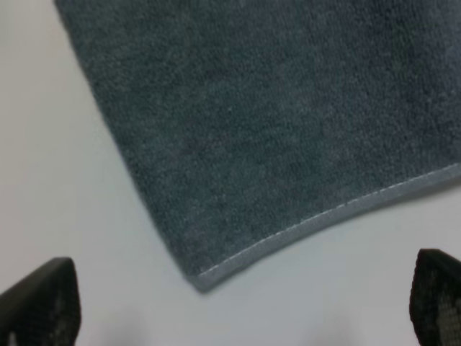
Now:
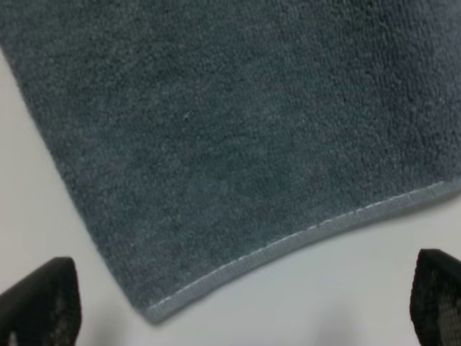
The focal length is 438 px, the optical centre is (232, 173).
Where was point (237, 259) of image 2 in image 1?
[274, 234]
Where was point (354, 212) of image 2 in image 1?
[378, 192]
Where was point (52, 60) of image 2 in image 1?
[119, 63]
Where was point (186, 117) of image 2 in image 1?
[229, 110]
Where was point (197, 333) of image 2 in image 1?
[239, 300]
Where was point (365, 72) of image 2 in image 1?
[385, 69]
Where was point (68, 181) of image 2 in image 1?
[132, 165]
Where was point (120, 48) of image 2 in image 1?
[175, 52]
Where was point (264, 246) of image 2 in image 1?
[298, 222]
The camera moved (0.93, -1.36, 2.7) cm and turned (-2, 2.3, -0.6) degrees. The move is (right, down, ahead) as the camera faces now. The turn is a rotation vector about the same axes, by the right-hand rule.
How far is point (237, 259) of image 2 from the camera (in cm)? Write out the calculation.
Match in image 1: (274, 234)
Lens distortion: small
Corrected for the turn = (274, 234) rotated by (2, -2.3, 0.6) degrees = (256, 219)
Shift in y = 219 − 259 = -40 px
Pixels from centre = 219 − 173 = 46 px
Depth = (focal length × move down − pixels from centre × move ahead) / shift = (438 × (-1.36) − 46 × 2.7) / (-40) = (-595.68 − 124.2) / (-40) = -719.88 / (-40) = 18.0 cm
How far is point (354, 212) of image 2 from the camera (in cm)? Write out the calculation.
Match in image 1: (378, 192)
Lens distortion: small
Corrected for the turn = (378, 192) rotated by (2, -2.3, 0.6) degrees = (358, 178)
Shift in y = 178 − 212 = -34 px
Pixels from centre = 178 − 173 = 5 px
Depth = (focal length × move down − pixels from centre × move ahead) / shift = (438 × (-1.36) − 5 × 2.7) / (-34) = (-595.68 − 13.5) / (-34) = -609.18 / (-34) = 17.9 cm
